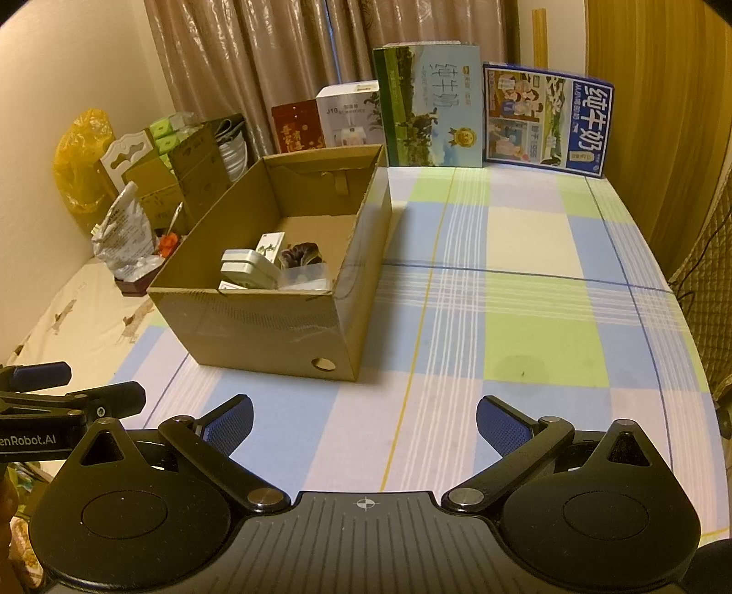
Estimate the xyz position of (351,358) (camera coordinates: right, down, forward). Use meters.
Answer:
(-0.014, 0.041, 0.329)

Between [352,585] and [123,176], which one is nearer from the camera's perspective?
[352,585]

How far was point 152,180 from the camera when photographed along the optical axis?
103.3cm

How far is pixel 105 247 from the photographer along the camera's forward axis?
931 millimetres

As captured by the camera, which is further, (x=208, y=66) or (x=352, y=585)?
(x=208, y=66)

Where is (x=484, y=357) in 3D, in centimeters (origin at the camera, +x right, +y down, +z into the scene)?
(12.9, 4.5, 35.3)

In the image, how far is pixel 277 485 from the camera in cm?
28.6

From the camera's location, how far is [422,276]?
1.485 ft

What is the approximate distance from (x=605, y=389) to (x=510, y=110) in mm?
565

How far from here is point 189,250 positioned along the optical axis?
0.370 meters

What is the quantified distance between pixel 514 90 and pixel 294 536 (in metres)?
0.747

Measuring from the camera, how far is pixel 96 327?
927 millimetres

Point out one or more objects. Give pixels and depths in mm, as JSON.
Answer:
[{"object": "dark scrunchie", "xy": [299, 256], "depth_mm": 450}, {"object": "checked tablecloth", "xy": [525, 284], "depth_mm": 415}, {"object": "white adapter", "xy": [249, 270], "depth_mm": 380}, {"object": "small white carton", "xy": [270, 244], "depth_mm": 503}, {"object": "open cardboard box", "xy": [256, 324], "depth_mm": 304}]

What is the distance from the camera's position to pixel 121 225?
0.966 m

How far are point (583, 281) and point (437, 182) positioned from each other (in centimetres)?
34.8

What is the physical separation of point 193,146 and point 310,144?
77.5 cm

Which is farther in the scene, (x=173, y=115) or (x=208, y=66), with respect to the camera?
(x=208, y=66)

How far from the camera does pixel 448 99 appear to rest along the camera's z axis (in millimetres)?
551
